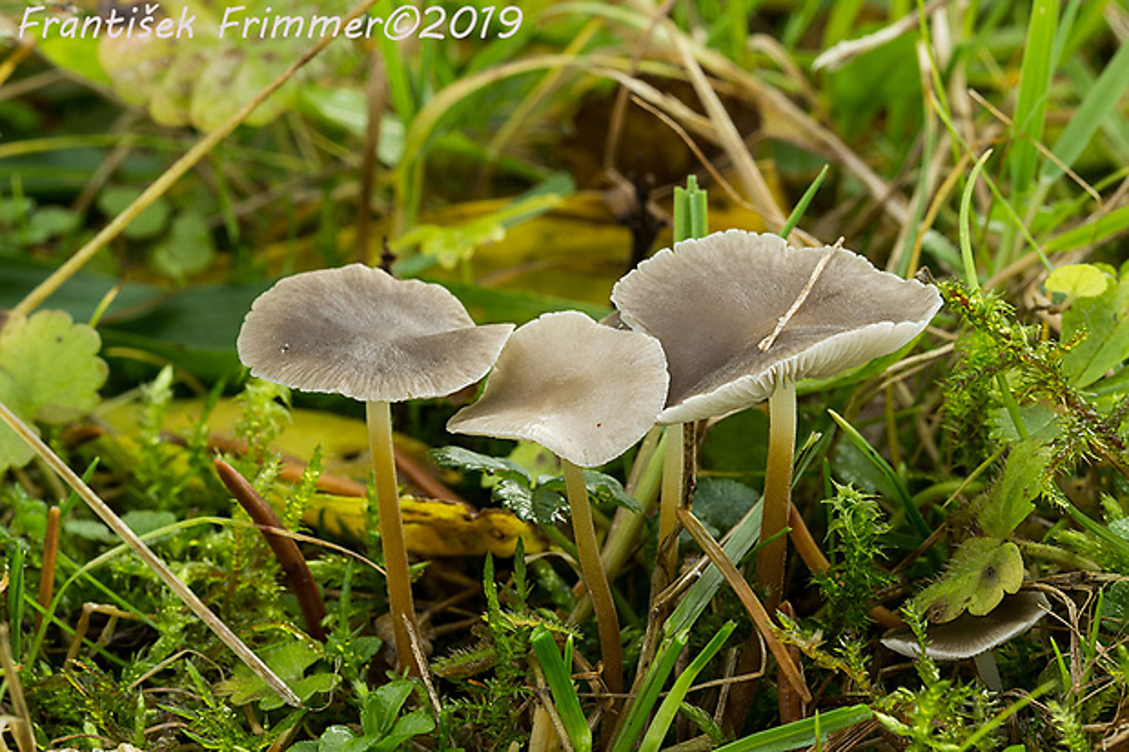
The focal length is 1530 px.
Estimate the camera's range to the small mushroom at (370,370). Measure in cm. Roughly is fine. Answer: Roughly 14 cm.
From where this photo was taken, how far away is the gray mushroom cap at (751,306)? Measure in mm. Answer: Roughly 145 mm.
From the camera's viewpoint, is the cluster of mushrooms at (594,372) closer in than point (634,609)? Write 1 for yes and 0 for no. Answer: 1
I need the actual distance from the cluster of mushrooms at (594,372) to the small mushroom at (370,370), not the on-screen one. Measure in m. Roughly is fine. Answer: Roughly 0.02 m.
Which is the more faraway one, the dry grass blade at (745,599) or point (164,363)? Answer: Point (164,363).
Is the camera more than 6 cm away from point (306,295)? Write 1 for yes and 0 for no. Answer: 1
